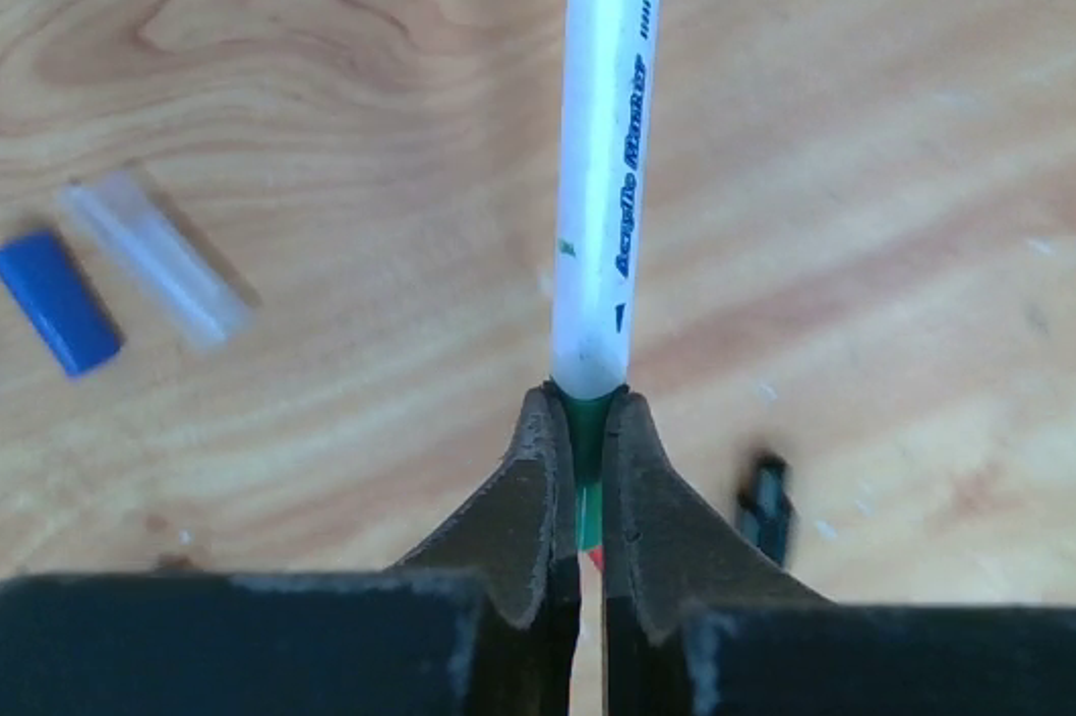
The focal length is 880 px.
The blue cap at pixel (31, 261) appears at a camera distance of 17.9 cm.
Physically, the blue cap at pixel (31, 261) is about 3.0 cm in length.
